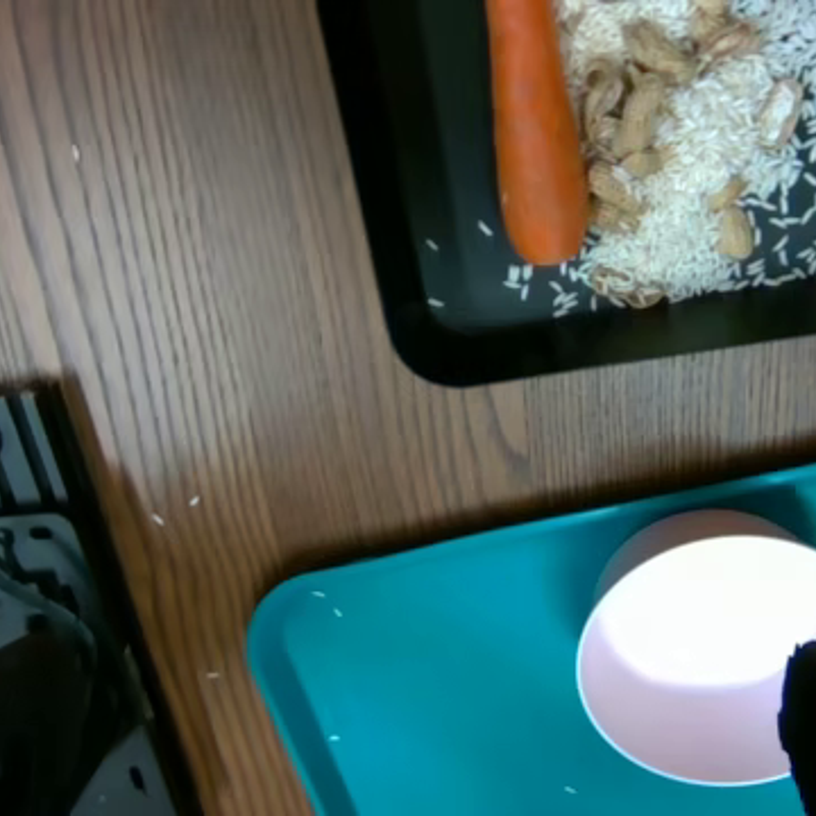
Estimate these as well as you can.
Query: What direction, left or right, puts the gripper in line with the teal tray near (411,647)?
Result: left
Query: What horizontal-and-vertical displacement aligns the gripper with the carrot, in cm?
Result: right 3.4, then up 4.7
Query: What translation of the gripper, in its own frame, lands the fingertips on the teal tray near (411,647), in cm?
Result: left 1.1, then down 18.8, then forward 19.8
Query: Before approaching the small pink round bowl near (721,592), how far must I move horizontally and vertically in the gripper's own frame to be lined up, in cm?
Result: right 12.8, then down 14.5
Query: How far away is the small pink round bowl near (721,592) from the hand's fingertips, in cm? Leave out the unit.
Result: 26.8
